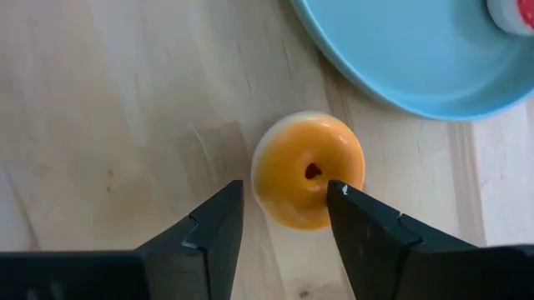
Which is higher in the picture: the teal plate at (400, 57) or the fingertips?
The teal plate at (400, 57).
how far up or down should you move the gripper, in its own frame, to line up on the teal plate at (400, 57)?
5.1 centimeters up.
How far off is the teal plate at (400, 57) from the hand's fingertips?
Roughly 8.6 centimeters.
